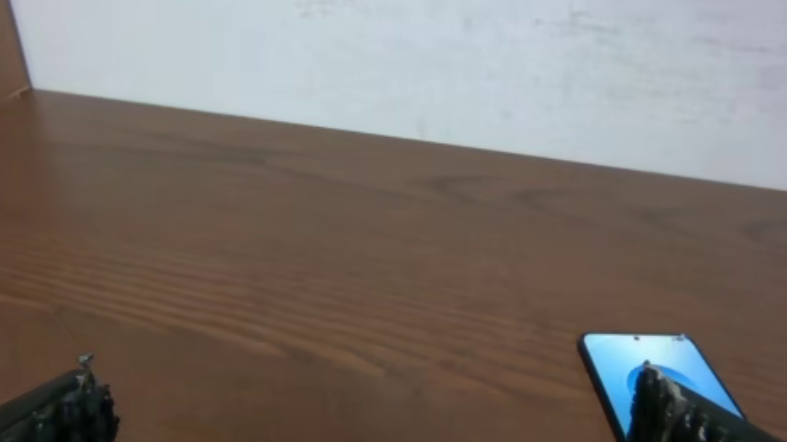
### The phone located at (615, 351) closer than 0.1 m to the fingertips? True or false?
False.

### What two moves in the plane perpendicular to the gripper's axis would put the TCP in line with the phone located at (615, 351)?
0.148 m to the right; 0.153 m down.

